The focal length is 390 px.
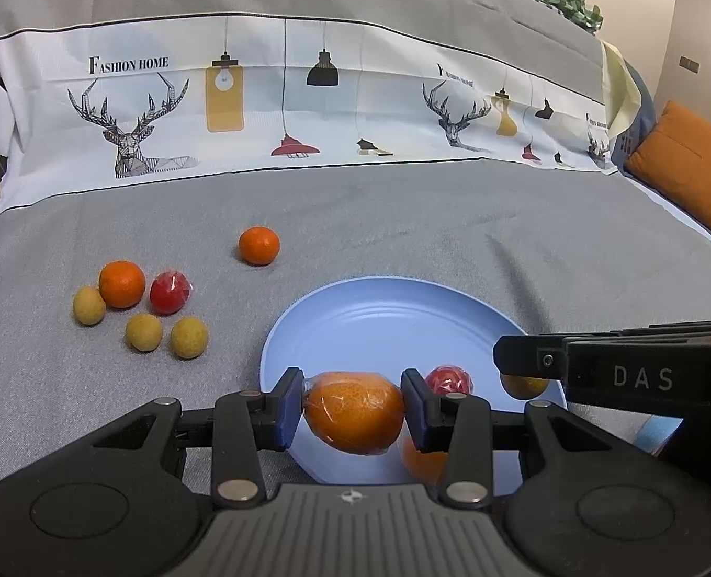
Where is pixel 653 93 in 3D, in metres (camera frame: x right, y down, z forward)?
(1.559, -1.012, 1.392)

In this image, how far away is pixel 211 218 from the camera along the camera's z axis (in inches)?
15.37

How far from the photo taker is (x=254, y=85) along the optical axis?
55.0cm

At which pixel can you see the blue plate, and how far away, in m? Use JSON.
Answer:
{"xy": [392, 315], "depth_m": 0.303}

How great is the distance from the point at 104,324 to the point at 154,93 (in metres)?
0.418

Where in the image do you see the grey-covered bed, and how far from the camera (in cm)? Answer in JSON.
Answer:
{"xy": [470, 227], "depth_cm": 47.3}

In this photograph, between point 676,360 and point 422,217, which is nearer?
point 676,360

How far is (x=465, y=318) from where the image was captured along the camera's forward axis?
0.993 feet

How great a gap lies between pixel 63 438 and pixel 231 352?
0.426 feet

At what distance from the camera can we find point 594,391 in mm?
96

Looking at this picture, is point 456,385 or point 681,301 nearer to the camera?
point 456,385

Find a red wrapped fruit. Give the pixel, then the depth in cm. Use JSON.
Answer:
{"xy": [448, 380], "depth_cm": 22.5}

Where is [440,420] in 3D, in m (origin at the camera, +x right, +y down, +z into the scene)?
(0.023, 0.036, 0.100)

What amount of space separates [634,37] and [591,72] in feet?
2.186

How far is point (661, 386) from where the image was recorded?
0.245 ft

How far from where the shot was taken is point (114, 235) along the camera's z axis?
333 millimetres

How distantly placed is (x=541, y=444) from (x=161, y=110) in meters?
0.620

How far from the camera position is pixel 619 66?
92.8cm

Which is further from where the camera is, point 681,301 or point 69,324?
point 681,301

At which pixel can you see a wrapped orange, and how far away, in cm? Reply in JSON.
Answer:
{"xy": [355, 419], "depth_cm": 12.5}

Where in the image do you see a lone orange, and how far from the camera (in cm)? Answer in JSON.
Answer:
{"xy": [258, 245], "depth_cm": 33.8}

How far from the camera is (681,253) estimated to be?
1.975 feet
